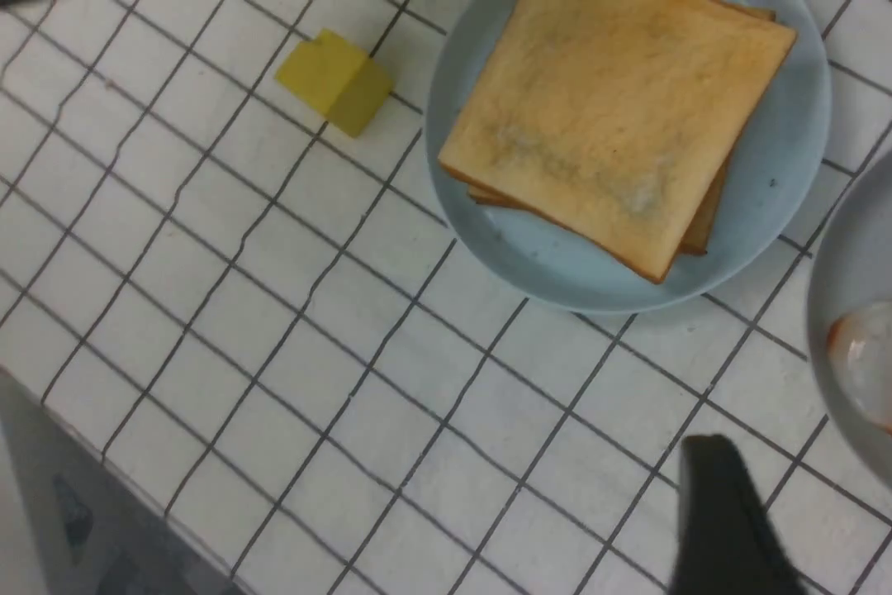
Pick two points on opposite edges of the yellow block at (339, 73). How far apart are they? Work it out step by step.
Physical size ≈ 3.7 cm
Edge pixels: (313, 109), (359, 48)
Size in pixels = √((359 − 313)² + (109 − 48)²) = 76 px
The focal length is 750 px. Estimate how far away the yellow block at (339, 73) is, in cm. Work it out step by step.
Depth = focal length × physical size ÷ size in pixels = 750 × 3.7 ÷ 76 = 36.5 cm
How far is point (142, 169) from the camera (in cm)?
42.5
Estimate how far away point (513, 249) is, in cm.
37.0
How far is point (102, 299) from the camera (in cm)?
41.9
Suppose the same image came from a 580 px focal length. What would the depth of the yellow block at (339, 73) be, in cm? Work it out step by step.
Depth = focal length × physical size ÷ size in pixels = 580 × 3.7 ÷ 76 = 28.2 cm
